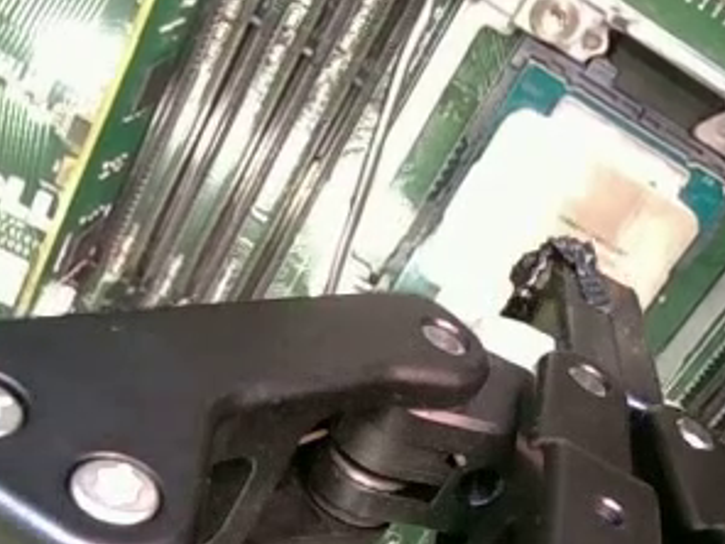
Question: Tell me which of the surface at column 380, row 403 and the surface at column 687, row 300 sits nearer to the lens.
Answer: The surface at column 380, row 403

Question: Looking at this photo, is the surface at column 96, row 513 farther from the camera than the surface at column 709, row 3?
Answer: No

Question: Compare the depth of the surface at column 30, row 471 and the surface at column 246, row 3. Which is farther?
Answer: The surface at column 246, row 3

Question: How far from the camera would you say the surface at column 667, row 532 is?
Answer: 10.7 cm

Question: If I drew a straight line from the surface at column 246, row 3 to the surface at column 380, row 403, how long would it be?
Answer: 9.9 cm

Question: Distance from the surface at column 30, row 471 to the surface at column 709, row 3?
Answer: 14.5 cm

